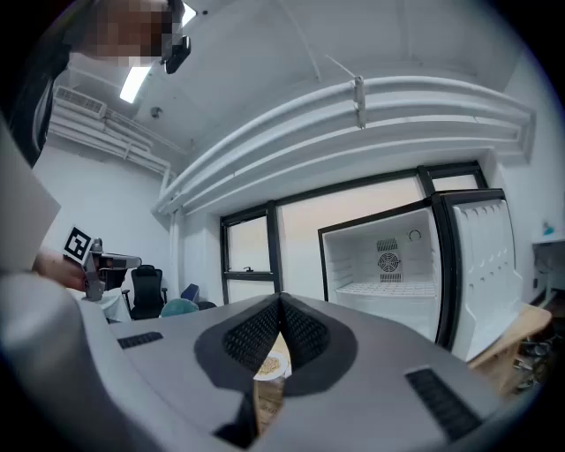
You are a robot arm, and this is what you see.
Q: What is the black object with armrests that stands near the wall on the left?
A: An office chair
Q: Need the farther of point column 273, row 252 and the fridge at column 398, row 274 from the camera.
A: The more distant is point column 273, row 252.
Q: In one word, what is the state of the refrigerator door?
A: Open
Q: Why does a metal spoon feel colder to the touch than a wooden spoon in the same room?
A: Metal conducts heat away from the hand more quickly than wood does.
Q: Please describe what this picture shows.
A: A wide-angle view from a gripper shows a white room with a small open refrigerator in front of dark-framed windows, pipes along the ceiling, an office chair, and a person at the left edge.
